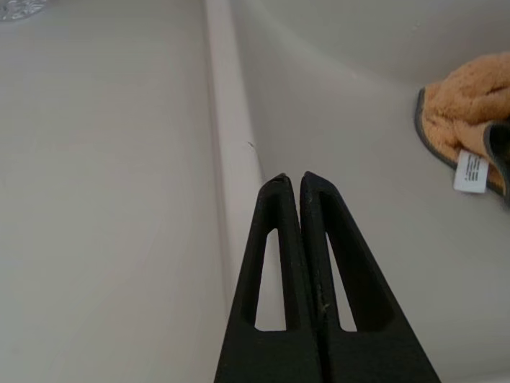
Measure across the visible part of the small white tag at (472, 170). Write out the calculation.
Actual span ≈ 2.7 cm
Edges: (469, 192), (475, 155)
Span in the image = √((475 - 469)² + (192 - 155)²) = 37 px
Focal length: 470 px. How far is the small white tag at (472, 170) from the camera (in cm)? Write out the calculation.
Distance = focal length · actual span / span in the image = 470 · 2.7 / 37 = 34.3 cm
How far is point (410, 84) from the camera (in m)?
0.406
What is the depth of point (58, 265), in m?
0.254
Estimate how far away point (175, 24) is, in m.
0.406
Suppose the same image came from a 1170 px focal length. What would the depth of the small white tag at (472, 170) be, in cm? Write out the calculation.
Distance = focal length · actual span / span in the image = 1170 · 2.7 / 37 = 85.4 cm
